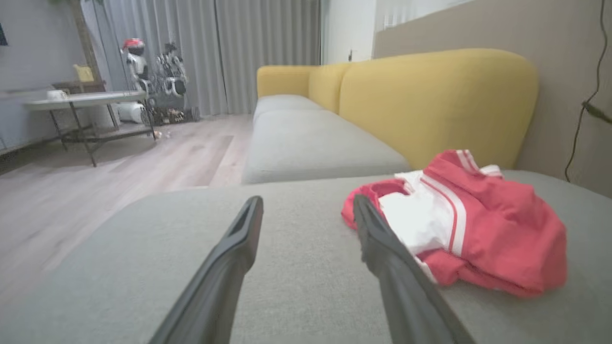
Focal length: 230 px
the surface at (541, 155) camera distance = 0.690m
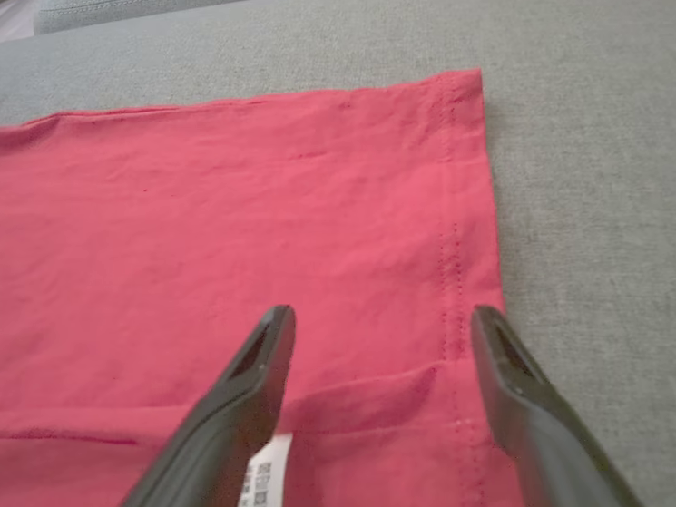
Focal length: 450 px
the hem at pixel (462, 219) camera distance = 0.149m
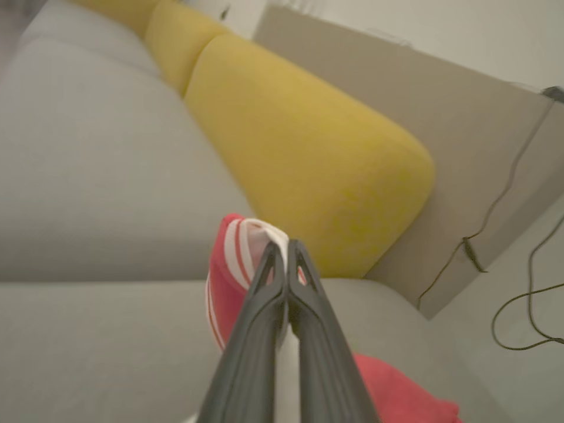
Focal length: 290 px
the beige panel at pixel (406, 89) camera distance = 0.830m
